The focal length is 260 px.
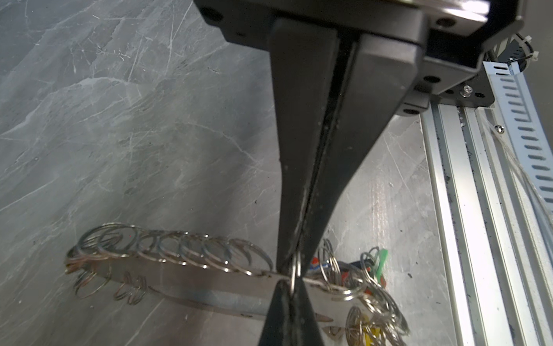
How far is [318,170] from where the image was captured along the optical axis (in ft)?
0.28

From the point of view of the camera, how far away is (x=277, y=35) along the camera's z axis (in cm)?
7.3

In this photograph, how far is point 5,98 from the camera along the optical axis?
284 millimetres

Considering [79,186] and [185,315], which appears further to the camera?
[79,186]

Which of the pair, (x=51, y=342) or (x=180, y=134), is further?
(x=180, y=134)

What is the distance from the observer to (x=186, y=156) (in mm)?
258

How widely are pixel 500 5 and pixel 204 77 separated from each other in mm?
274

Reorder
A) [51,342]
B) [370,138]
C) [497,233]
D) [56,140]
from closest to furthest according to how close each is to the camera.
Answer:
[370,138]
[51,342]
[497,233]
[56,140]

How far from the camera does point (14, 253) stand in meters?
0.23

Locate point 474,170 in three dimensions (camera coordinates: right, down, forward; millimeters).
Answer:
(202, -3, 259)

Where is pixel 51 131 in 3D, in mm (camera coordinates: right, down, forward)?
(-220, -39, 268)

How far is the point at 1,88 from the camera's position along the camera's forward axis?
0.947ft

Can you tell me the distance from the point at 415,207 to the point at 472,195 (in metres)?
0.06

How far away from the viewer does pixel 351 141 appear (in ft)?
0.26

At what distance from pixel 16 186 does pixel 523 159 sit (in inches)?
19.03

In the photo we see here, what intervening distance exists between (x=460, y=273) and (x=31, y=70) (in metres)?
0.47

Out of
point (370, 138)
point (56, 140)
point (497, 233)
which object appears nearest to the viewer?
point (370, 138)

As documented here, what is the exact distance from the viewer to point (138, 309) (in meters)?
0.21

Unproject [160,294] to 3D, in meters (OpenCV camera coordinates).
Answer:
(-0.086, 0.083, 0.212)

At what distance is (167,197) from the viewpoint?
0.24 m

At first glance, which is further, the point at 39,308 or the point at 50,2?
the point at 50,2

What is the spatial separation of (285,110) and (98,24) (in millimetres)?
371

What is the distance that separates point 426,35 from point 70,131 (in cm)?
31.6
